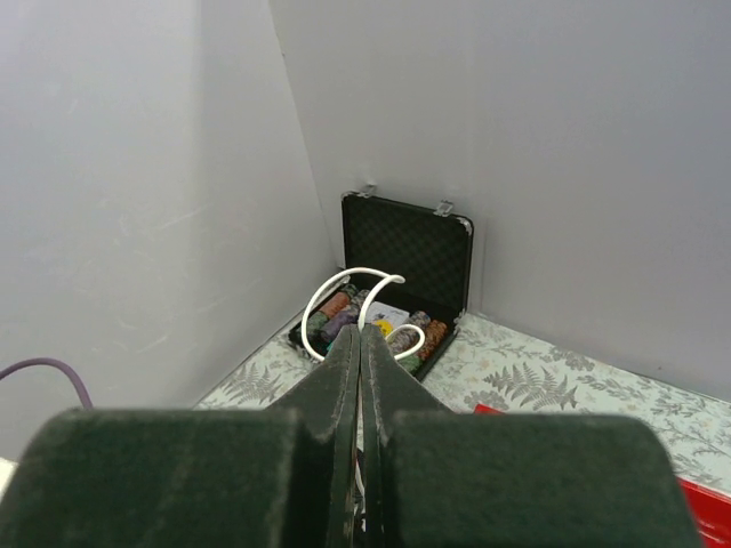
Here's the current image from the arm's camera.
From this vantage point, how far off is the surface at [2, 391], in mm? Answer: 639 millimetres
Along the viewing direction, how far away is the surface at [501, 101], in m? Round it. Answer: 0.67 metres
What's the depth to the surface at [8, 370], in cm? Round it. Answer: 64 centimetres
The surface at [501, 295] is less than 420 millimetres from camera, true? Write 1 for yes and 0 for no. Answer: 0
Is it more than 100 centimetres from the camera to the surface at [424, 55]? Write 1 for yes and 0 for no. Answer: 0
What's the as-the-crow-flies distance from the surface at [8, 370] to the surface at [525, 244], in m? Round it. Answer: 0.83 metres
